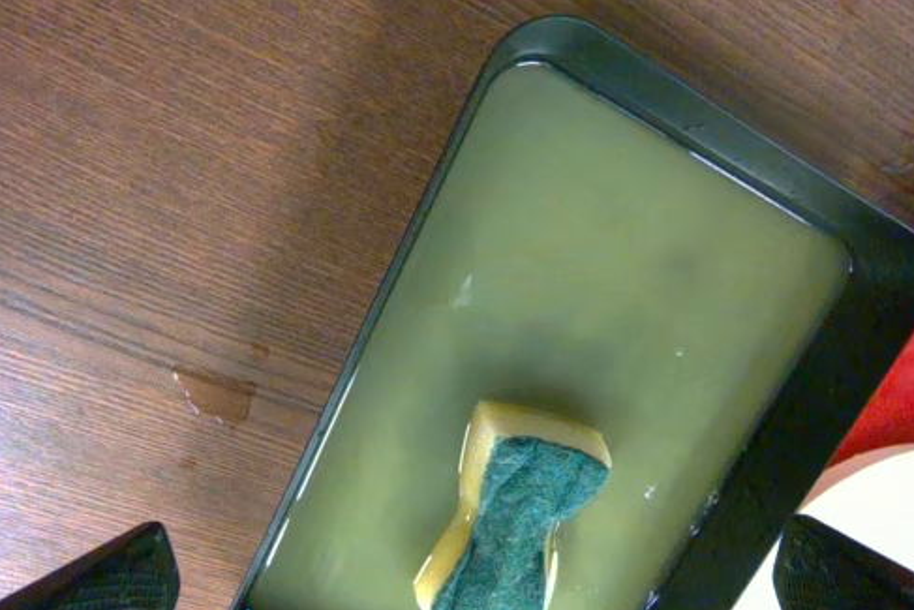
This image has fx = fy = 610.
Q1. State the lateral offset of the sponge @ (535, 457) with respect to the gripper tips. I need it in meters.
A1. 0.021 m right

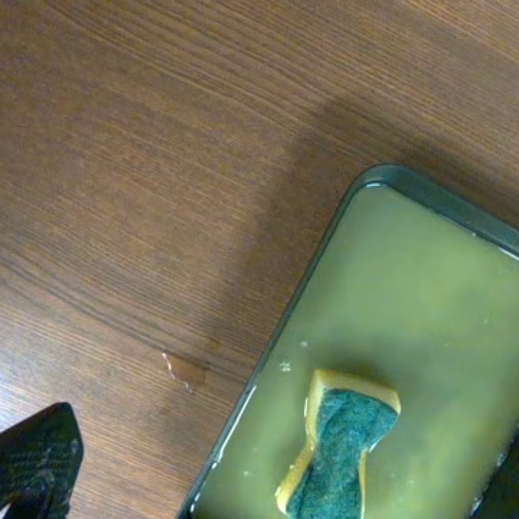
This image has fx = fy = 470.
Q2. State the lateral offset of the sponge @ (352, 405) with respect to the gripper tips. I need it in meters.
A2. 0.023 m right

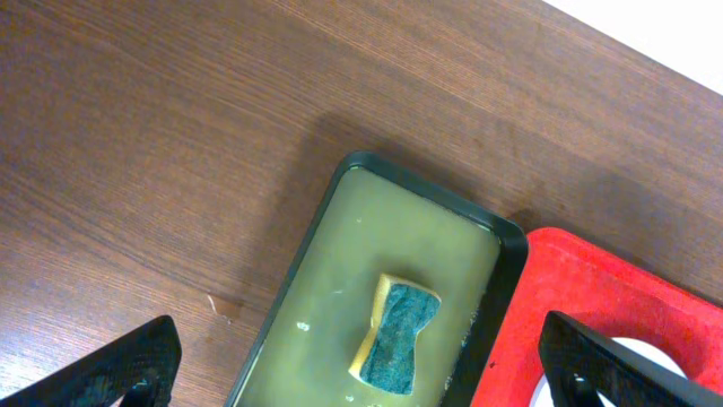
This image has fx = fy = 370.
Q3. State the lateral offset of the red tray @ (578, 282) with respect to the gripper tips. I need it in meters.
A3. 0.225 m right

